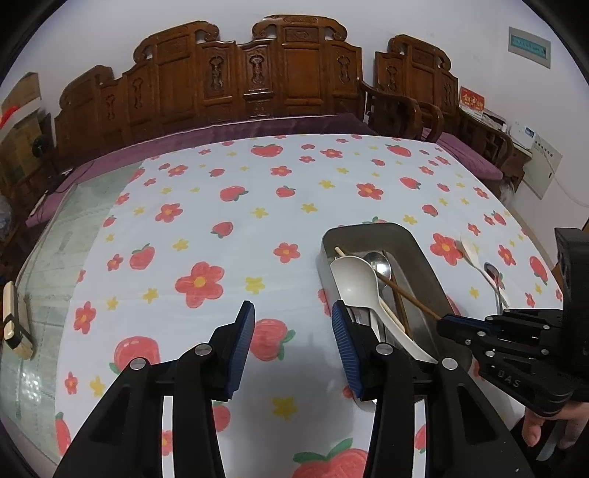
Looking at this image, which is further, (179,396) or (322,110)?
(322,110)

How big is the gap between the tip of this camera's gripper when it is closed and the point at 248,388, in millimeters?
132

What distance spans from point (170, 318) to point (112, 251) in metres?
0.203

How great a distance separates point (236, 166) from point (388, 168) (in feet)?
1.172

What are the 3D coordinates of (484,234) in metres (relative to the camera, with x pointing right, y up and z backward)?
(0.398, 0.033, -0.350)

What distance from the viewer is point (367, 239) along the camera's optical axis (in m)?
0.288

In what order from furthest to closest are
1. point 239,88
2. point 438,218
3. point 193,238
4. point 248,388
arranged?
point 239,88, point 438,218, point 193,238, point 248,388

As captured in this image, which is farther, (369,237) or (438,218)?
(438,218)

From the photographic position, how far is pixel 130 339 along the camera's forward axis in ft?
0.707

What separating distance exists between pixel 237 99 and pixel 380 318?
4.051 feet

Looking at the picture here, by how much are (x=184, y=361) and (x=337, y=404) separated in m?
0.182

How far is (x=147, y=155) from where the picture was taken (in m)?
0.832

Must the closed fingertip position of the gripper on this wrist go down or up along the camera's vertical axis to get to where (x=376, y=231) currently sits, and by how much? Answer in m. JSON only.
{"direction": "up", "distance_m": 0.060}

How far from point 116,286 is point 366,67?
5.046 feet

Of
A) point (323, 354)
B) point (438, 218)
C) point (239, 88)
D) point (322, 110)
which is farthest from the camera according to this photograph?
point (322, 110)

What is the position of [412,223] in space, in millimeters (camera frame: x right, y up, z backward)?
(209, 48, -360)

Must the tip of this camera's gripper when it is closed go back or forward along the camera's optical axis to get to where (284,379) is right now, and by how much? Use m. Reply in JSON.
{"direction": "forward", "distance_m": 0.073}

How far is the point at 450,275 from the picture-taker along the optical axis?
0.937ft

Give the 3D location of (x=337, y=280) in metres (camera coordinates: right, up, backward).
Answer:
(0.047, -0.033, -0.242)

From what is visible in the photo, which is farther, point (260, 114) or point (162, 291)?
point (260, 114)

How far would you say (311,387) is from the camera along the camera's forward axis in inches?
7.78

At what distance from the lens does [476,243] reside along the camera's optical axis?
0.332 metres

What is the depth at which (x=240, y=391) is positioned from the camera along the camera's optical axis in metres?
0.193

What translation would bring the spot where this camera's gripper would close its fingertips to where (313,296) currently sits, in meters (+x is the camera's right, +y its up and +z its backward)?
(0.023, -0.021, -0.138)

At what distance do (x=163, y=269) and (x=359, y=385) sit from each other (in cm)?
30.7

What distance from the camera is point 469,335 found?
137 millimetres

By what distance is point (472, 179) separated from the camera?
0.507 meters
